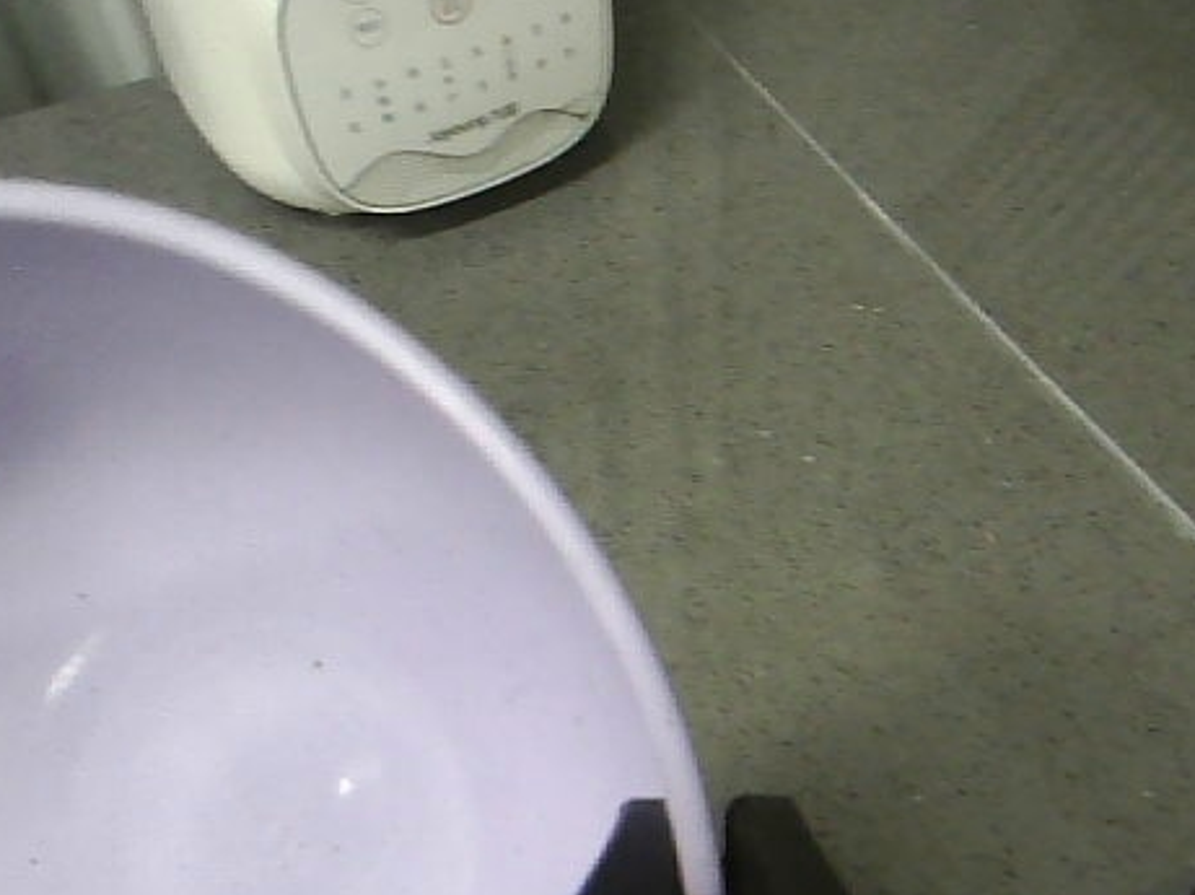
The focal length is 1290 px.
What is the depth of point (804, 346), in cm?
59.8
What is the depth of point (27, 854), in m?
0.167
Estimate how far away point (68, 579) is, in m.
0.163
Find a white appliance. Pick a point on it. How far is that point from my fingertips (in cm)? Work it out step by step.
Where the fingertips would meet: pixel (714, 893), depth ≈ 12.0 cm
White appliance: pixel (346, 99), depth ≈ 56.4 cm
Forward = object depth - fingertip depth = 56.4 - 12.0 = 44.4 cm
Right of the fingertips ≈ -16.0 cm
Down from the fingertips ≈ -23.6 cm
Straight-line distance = sqrt(forward^2 + right^2 + down^2) = sqrt(44.4^2 + (-16.0)^2 + (-23.6)^2) = 52.8 cm
